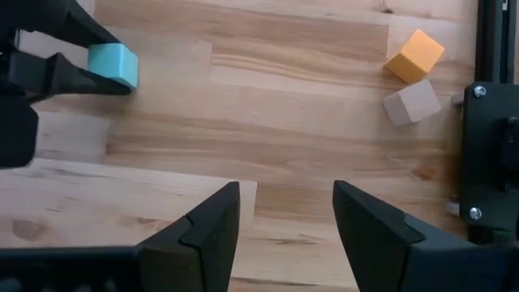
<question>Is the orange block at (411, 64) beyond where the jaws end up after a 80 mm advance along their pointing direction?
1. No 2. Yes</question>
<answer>2.</answer>
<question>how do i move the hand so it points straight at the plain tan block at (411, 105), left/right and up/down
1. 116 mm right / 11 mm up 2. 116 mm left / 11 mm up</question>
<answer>1.</answer>
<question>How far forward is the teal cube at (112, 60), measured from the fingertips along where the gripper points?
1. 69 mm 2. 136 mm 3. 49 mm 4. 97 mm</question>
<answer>2.</answer>
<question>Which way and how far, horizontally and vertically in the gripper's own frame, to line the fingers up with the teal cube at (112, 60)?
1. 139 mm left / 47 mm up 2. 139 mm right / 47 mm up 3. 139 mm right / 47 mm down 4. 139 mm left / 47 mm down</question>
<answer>1.</answer>
